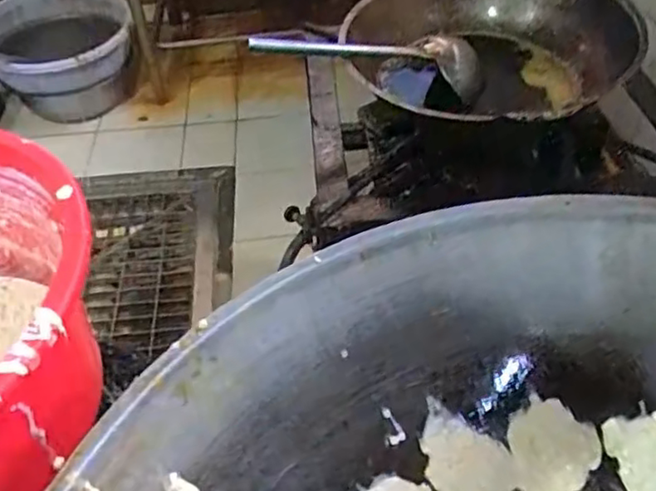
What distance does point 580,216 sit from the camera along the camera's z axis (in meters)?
0.570

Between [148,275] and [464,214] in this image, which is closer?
[464,214]

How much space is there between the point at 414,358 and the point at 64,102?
2003mm

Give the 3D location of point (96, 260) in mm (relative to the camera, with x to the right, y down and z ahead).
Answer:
(-665, 44, 1824)

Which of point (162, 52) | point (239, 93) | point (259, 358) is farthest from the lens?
point (162, 52)

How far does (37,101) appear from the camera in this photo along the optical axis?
222.1cm

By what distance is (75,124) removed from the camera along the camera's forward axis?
2311 mm

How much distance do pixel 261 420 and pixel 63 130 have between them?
81.16 inches

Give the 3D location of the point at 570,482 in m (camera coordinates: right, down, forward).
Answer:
(0.222, 0.218, 0.583)

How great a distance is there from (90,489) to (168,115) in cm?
197.7

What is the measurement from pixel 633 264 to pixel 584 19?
26.54 inches

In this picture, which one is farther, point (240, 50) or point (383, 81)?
point (240, 50)

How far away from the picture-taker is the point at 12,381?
0.421 metres

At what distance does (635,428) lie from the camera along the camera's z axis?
0.584m

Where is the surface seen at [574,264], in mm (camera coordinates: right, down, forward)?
(226, 18, 582)

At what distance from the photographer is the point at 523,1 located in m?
1.140

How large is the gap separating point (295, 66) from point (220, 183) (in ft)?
2.078

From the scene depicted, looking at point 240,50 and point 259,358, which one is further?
point 240,50

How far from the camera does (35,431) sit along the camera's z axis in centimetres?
50.3

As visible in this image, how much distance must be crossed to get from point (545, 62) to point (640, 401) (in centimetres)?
71.6

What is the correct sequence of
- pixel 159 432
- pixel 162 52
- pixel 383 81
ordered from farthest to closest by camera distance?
pixel 162 52
pixel 383 81
pixel 159 432

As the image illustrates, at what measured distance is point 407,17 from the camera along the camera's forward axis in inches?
47.65

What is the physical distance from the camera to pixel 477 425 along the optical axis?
0.599m
